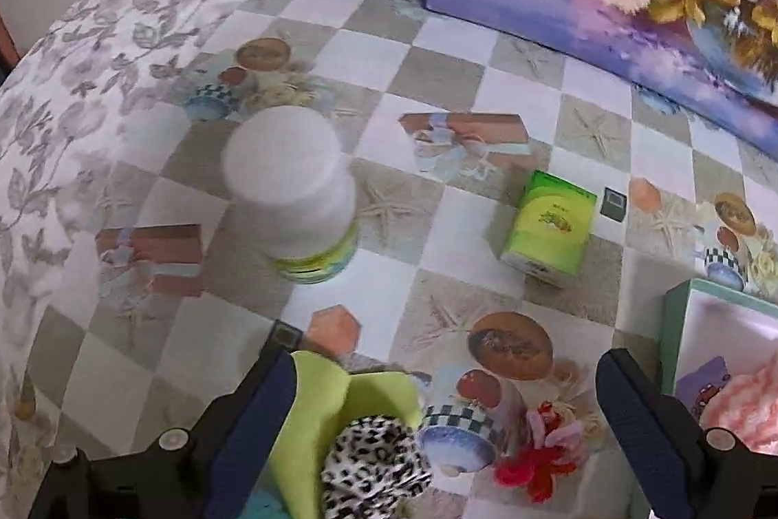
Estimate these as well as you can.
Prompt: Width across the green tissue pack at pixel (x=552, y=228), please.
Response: roughly 5.0 cm

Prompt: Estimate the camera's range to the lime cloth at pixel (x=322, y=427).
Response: Around 18.2 cm.

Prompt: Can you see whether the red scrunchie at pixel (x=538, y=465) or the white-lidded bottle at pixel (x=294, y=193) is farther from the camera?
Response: Farther: the red scrunchie

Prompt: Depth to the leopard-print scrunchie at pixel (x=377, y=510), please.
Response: Its depth is about 16.6 cm.

